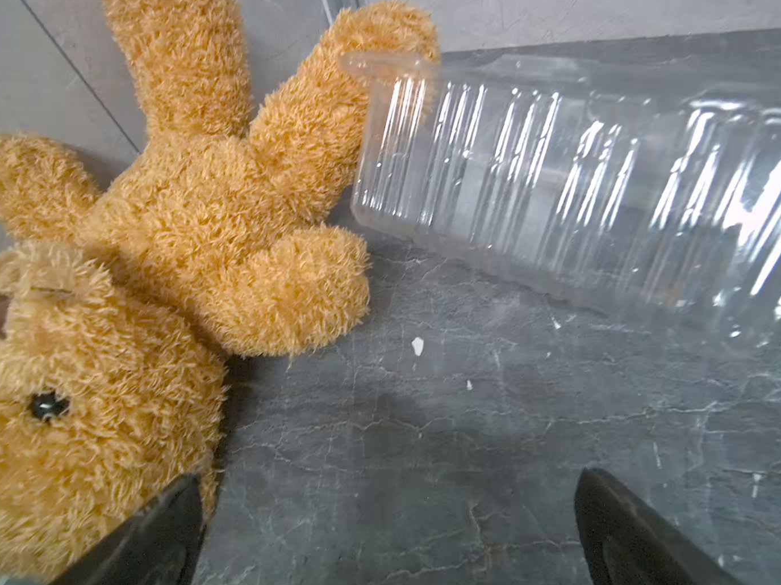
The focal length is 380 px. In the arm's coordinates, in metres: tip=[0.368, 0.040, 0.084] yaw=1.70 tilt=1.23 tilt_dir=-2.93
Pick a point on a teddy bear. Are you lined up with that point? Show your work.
Teddy bear: at (49, 392)
Going straight down, the gripper lands at: (432, 559)
Error right in the image: about -0.119 m
Error up in the image: about 0.038 m
Image right, in the arm's axes = (cos(yaw), sin(yaw)) = (cos(1.70), sin(1.70)) = (-0.129, 0.992)
Image up, in the arm's axes = (-sin(yaw), cos(yaw)) = (-0.992, -0.129)
Move = error right * image right + error up * image up = -0.119 * (-0.129, 0.992) + 0.038 * (-0.992, -0.129) = (-0.022, -0.123) m
Target = tip + move = (0.368, 0.040) + (-0.022, -0.123) = (0.346, -0.083) m
Distance to move = sqrt((-0.022)^2 + (-0.123)^2) = 0.125 m
Lined up (within 0.02 m)? 0.125 >= 0.02, so no
